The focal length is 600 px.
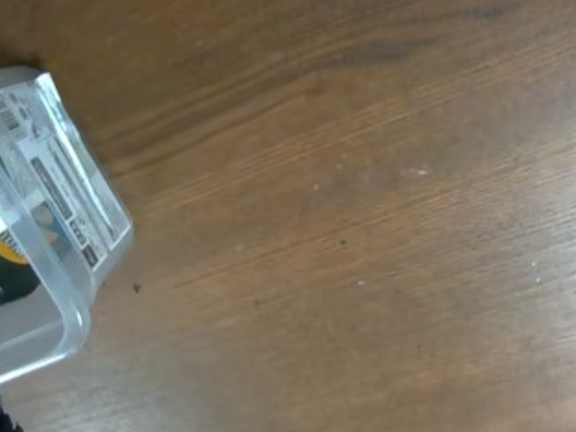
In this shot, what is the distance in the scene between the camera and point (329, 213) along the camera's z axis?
0.32m

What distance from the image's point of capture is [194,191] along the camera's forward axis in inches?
12.88

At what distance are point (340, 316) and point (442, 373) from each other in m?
0.07

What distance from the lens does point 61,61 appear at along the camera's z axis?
1.010 feet

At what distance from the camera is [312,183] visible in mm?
318

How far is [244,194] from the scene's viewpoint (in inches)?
12.79

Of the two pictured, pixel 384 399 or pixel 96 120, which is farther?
pixel 384 399

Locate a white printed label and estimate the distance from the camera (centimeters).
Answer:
(54, 172), 27.5 centimeters

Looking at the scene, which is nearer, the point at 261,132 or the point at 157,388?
the point at 261,132

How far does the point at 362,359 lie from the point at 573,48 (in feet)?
0.66

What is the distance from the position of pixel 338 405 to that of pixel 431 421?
5.6 centimetres

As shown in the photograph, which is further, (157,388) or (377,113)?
(157,388)

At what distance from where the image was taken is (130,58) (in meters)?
0.30

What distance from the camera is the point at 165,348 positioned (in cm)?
36.8

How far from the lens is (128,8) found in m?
0.29

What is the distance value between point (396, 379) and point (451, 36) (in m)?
0.20

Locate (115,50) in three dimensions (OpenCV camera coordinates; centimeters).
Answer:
(-8.9, -8.5, 30.3)

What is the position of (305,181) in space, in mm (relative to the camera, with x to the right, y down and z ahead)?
(9, -19, 319)
